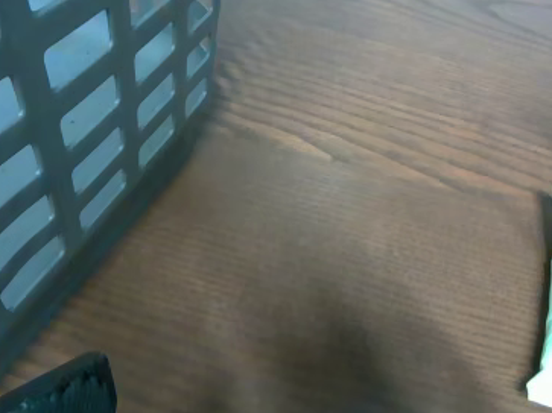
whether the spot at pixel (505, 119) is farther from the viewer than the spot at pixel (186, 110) yes
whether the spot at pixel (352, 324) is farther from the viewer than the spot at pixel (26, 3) yes
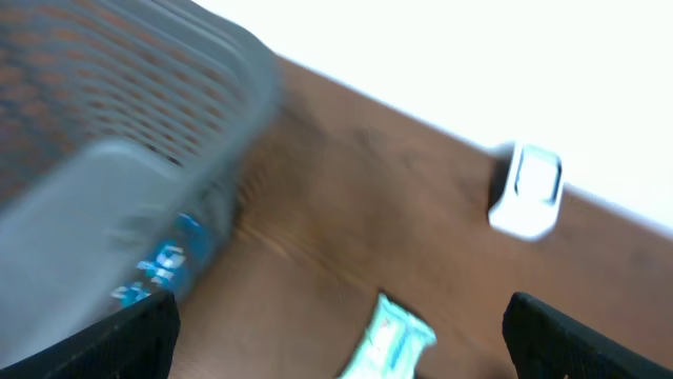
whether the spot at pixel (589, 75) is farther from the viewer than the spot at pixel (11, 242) yes
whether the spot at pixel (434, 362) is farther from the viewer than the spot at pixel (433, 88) no
